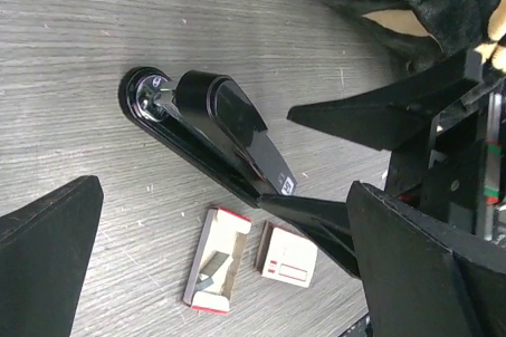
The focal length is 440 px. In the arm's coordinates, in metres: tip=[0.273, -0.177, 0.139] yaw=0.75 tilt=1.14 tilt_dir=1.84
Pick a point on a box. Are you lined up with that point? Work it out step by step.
Box: pixel (287, 254)
Going straight down, the gripper lands at: (59, 173)
Offset right in the picture ≈ 0.194 m
Offset up in the picture ≈ -0.071 m
Picture right, in the arm's axes = (cos(yaw), sin(yaw)) = (cos(0.75), sin(0.75)) = (0.732, 0.682)
Picture up, in the arm's axes = (-sin(yaw), cos(yaw)) = (-0.682, 0.732)
Move = offset right × picture right + offset up × picture up = 0.194 × (0.732, 0.682) + (-0.071) × (-0.682, 0.732) = (0.190, 0.080) m
Goal = tip + move = (0.273, -0.177) + (0.190, 0.080) = (0.463, -0.097) m
Distance to move = √(0.190² + 0.080²) = 0.206 m
Lined up (within 0.02 m)? 0.206 ≥ 0.02, so no
